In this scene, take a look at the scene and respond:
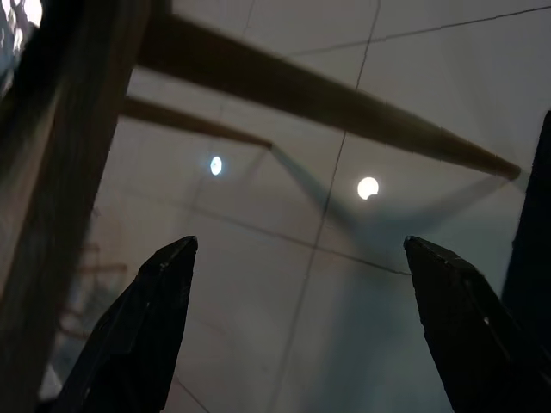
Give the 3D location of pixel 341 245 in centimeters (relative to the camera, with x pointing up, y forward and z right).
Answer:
(-8.9, 79.7, 15.2)

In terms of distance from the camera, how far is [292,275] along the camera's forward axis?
856mm

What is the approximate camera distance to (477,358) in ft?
0.237

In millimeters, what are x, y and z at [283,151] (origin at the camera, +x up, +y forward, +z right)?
(150, 936, 22)

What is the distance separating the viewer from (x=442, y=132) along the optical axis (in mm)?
412

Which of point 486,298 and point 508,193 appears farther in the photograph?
point 508,193

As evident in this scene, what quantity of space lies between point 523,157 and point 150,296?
0.681 m

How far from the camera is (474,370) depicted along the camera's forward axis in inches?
2.87

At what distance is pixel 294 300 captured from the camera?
0.841 m

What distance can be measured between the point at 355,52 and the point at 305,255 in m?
0.516

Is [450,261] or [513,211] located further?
[513,211]

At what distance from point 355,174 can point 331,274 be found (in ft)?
0.787

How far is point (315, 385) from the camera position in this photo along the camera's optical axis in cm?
78.2

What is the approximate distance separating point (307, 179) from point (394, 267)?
0.299 metres

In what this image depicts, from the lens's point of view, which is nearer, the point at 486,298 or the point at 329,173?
the point at 486,298

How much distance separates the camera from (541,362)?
0.204 ft

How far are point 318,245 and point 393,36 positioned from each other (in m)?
0.523

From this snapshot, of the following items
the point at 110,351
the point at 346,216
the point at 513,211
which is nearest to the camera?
the point at 110,351

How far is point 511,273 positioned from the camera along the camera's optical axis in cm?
56.7

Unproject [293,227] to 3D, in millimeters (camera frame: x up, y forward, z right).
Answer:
(-52, 875, 44)

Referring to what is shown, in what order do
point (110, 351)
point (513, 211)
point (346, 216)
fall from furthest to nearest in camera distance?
point (346, 216)
point (513, 211)
point (110, 351)

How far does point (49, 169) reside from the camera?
0.125 metres

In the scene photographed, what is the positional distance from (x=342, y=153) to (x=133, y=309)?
795 millimetres
